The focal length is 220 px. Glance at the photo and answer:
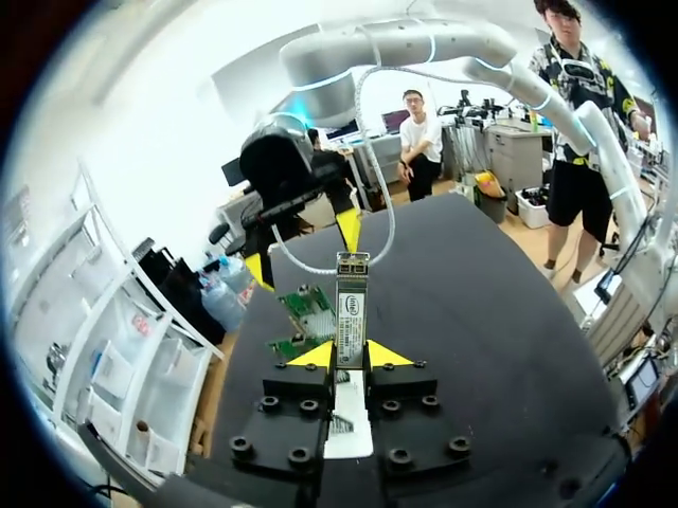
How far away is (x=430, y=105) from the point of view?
2277 mm

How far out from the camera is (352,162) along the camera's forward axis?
2116mm

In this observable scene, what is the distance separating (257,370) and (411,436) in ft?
1.37

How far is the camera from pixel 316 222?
69.59 inches

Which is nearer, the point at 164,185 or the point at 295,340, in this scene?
the point at 295,340

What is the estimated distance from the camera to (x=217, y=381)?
124.3 centimetres

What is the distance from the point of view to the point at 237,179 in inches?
101.03

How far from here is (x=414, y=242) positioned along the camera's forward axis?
0.53 m

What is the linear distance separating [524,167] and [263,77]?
10.302ft

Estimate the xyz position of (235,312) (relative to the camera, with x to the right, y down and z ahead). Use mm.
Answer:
(-907, 433, 1582)

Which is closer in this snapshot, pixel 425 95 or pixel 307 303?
pixel 307 303

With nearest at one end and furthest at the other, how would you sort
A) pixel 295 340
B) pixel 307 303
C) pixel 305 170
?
pixel 295 340 → pixel 305 170 → pixel 307 303

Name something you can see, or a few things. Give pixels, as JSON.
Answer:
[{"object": "module", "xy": [349, 302]}]

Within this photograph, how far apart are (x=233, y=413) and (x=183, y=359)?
120.9 centimetres

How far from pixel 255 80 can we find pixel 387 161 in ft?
6.91

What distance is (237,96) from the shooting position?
2.15 m

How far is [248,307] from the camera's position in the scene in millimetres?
548

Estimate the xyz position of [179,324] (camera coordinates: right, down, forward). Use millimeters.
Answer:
(-1268, 492, 1258)
